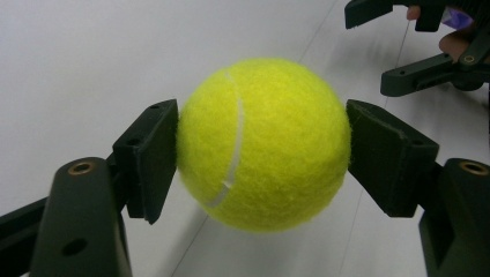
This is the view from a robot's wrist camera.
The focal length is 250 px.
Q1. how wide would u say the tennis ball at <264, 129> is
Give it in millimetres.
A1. ~66mm

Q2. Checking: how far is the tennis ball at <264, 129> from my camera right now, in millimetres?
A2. ~80mm

